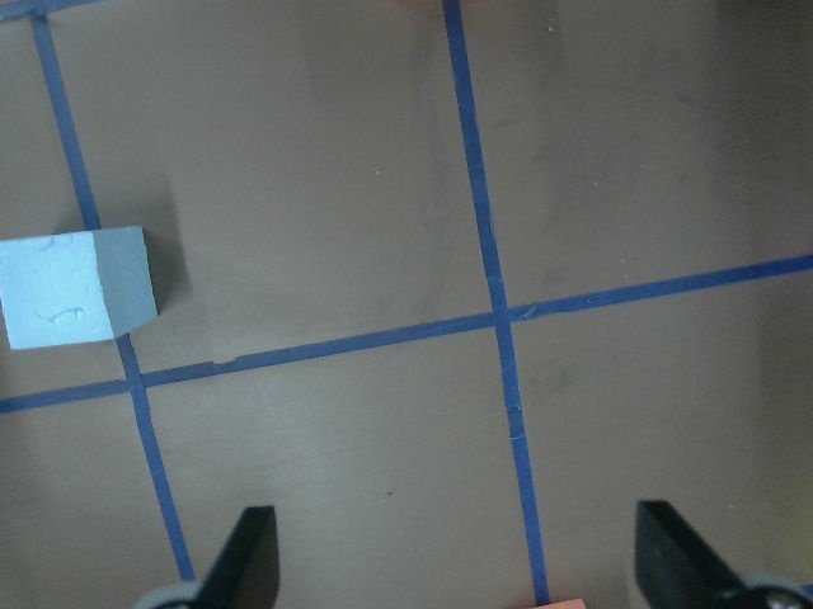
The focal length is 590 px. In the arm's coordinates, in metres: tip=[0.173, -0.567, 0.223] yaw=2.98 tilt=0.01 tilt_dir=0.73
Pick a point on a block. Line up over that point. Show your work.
Block: pixel (74, 286)
Going straight down, the gripper lands at: (431, 350)
Offset right in the image ≈ -0.195 m
Offset up in the image ≈ 0.051 m
Image right, in the arm's axes = (cos(yaw), sin(yaw)) = (cos(2.98), sin(2.98)) = (-0.987, 0.161)
Image up, in the arm's axes = (-sin(yaw), cos(yaw)) = (-0.161, -0.987)
Move = offset right × image right + offset up × image up = -0.195 × (-0.987, 0.161) + 0.051 × (-0.161, -0.987) = (0.184, -0.082) m
Goal = tip + move = (0.173, -0.567) + (0.184, -0.082) = (0.357, -0.649) m
Length of the move = √(0.184² + (-0.082)²) = 0.201 m
Lined up already (within 0.02 m)? 0.201 ≥ 0.02, so no
